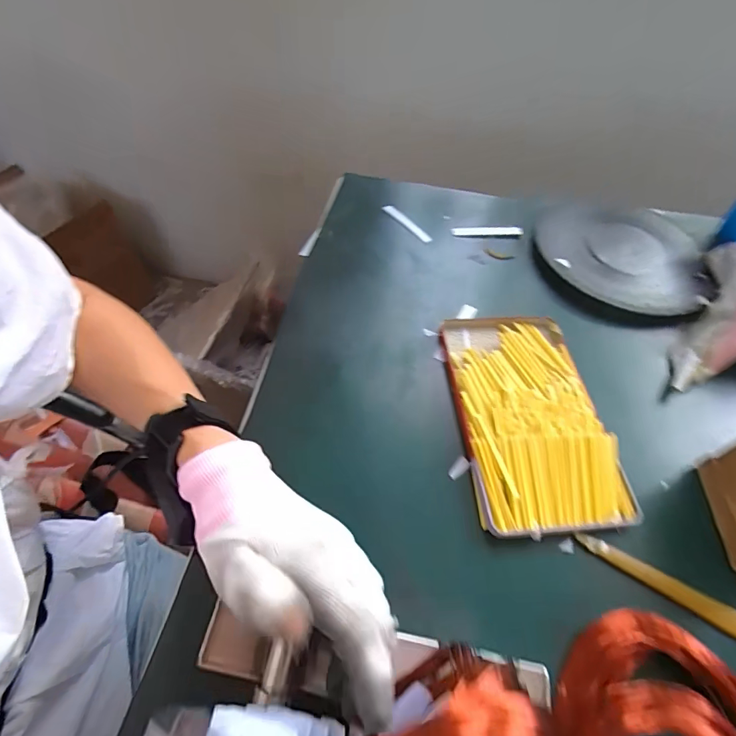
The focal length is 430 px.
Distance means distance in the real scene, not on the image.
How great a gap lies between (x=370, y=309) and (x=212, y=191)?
739mm

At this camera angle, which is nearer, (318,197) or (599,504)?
(599,504)

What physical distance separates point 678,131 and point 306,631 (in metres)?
1.063

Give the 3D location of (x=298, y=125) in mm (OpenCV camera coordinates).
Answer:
(-108, -375, 661)

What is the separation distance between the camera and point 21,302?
0.823ft

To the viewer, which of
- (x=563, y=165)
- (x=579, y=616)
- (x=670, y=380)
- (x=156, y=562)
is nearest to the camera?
(x=579, y=616)

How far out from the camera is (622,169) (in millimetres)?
898

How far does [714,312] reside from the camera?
0.424 metres

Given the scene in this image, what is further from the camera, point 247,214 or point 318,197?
point 247,214

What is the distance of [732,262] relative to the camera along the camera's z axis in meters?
0.450

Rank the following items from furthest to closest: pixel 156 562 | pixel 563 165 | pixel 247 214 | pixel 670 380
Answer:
pixel 247 214 > pixel 563 165 > pixel 156 562 > pixel 670 380

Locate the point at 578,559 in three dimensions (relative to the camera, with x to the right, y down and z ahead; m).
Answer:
(0.151, 0.137, 0.306)

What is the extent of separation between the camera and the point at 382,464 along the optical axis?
1.156 feet

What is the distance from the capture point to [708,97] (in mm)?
770

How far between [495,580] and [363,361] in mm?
206

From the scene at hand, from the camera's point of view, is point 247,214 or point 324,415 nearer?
point 324,415

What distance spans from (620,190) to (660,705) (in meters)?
0.979

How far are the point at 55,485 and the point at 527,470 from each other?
529 millimetres

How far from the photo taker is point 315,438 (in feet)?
1.196

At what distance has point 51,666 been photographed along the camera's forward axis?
31.5cm

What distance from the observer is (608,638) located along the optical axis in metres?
0.268

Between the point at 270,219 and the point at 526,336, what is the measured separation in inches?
30.71

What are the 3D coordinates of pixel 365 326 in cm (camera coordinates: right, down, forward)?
(-0.2, -4.1, 41.9)
